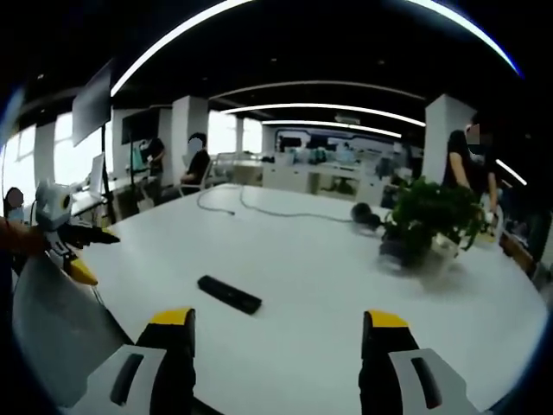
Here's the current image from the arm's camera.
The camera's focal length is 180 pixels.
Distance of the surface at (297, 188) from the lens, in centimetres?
274.9 cm
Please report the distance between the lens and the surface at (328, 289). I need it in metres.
0.373 m
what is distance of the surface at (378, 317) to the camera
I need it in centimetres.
8.3 cm
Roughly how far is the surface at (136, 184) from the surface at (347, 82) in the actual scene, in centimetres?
381.1 cm
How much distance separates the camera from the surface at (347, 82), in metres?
2.529 m
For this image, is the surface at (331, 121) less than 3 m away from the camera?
no
